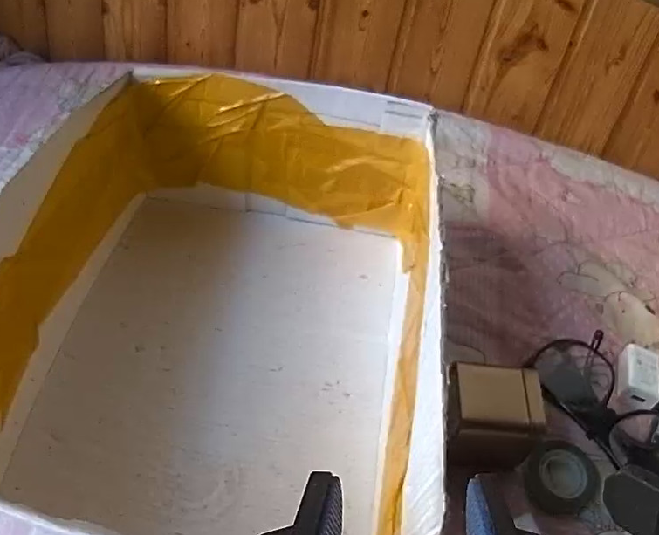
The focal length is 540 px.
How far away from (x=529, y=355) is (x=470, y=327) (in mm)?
47

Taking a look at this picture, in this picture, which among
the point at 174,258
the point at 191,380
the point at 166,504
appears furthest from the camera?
the point at 174,258

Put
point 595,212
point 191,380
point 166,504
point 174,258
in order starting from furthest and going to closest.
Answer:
1. point 595,212
2. point 174,258
3. point 191,380
4. point 166,504

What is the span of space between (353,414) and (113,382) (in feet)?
0.49

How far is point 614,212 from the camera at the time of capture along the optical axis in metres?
0.51

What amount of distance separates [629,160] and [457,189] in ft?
0.88

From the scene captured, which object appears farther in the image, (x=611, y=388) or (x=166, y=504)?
(x=611, y=388)

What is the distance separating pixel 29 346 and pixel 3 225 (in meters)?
0.08

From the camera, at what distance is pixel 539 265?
431mm

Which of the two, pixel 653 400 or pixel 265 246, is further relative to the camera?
pixel 265 246

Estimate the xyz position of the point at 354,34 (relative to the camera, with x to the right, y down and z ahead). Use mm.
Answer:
(21, -260, 560)

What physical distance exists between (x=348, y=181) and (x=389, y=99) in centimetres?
7.3

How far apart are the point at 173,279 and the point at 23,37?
507 millimetres

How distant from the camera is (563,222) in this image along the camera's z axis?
477 mm

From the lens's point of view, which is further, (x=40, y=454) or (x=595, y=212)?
(x=595, y=212)

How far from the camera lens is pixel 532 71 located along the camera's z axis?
0.54 metres

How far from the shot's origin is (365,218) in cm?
41.2

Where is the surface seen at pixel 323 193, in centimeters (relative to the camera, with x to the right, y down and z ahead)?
(-0.5, -5.6, 40.7)

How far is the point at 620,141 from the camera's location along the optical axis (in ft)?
1.88

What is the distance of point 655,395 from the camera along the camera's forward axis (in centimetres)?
32.3

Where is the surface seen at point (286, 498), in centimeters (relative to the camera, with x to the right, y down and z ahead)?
(-2.5, 12.2, 26.9)

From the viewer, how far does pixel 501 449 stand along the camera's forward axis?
0.28m

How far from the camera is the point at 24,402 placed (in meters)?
0.29
